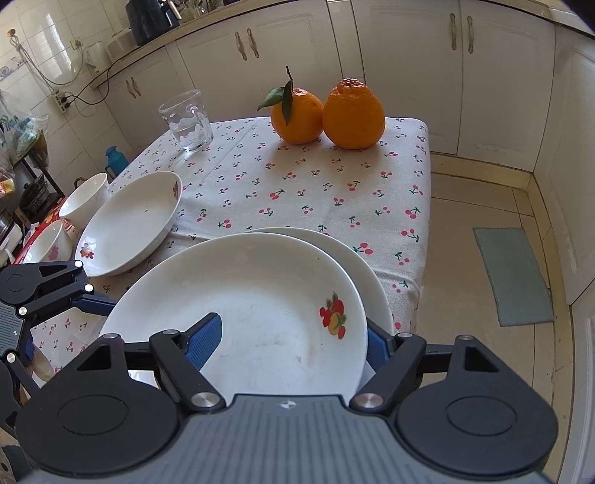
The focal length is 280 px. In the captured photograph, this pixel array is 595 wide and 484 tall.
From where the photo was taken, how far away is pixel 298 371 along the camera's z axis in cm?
13.9

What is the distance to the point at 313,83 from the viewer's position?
963 millimetres

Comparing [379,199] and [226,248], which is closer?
[226,248]

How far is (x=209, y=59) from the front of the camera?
3.267 feet

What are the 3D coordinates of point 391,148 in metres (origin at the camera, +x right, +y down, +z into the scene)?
(0.132, -0.139, 0.322)

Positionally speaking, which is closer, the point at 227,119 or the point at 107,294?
the point at 107,294

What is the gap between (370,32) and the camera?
699mm

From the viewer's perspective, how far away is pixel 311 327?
0.148 metres

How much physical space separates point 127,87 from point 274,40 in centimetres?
102.1

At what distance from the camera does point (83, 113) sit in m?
1.261

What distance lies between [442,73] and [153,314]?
1.078 meters

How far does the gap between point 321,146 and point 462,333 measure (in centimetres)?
64.4

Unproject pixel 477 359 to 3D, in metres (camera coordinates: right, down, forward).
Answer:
(0.062, 0.034, 0.071)

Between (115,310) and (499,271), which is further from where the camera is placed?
(499,271)

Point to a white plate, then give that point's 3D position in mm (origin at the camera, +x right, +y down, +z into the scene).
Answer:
(260, 298), at (-18, 26, 169)

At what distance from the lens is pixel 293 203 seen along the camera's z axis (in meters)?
0.293

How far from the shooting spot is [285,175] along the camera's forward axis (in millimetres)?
330

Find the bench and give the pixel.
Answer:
(297, 193)

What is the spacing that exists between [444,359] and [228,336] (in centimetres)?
12.2
